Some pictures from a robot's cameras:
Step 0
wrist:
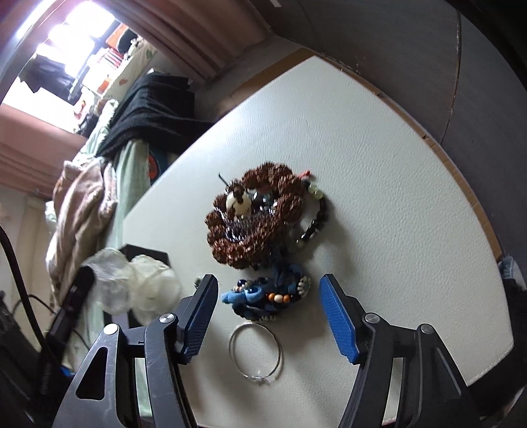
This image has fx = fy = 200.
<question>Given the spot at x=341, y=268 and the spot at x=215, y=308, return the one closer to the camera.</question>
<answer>The spot at x=341, y=268</answer>
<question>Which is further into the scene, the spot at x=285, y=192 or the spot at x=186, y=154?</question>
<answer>The spot at x=186, y=154</answer>
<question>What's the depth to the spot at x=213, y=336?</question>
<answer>0.166 m</answer>
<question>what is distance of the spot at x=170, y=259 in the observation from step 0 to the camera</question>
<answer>0.223 m</answer>
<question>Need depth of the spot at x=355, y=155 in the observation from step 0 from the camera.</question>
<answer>0.138 m</answer>
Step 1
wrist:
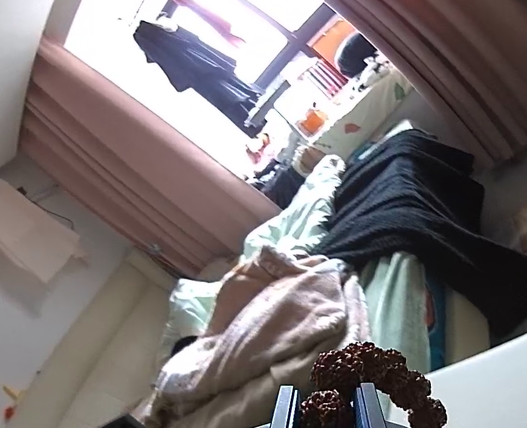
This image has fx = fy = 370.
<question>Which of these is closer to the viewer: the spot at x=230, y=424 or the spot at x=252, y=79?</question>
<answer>The spot at x=230, y=424</answer>
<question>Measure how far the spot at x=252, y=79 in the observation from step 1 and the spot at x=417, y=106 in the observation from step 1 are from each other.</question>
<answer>1.536 m</answer>
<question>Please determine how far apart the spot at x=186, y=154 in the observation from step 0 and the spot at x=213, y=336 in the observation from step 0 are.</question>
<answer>0.235 m</answer>
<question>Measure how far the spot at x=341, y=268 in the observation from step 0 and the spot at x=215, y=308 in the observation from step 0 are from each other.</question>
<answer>0.118 m</answer>
